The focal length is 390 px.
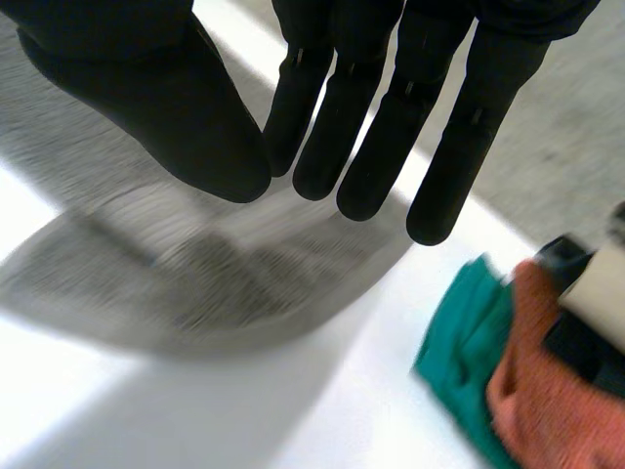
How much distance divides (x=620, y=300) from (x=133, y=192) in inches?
9.57

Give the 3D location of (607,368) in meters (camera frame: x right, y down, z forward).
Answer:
(0.138, 0.064, 0.176)

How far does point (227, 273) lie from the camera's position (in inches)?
8.72

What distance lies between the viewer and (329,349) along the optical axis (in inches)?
9.06

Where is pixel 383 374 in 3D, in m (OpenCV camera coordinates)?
(0.046, 0.089, 0.237)

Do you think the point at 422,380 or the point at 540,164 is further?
the point at 540,164

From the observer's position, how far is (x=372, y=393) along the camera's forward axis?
223mm

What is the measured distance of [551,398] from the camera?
185 millimetres

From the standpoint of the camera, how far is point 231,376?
188 millimetres

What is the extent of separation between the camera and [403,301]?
29.9 centimetres

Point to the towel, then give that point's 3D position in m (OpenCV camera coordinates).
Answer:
[195, 283], at (-0.061, 0.028, 0.206)

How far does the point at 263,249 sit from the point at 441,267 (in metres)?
0.197

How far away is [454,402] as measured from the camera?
23.1cm

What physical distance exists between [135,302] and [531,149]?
53.8 centimetres

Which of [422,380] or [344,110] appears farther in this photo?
[422,380]

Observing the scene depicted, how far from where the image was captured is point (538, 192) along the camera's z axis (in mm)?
541

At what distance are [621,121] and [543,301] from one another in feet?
1.177

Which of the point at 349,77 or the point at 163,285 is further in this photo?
the point at 163,285
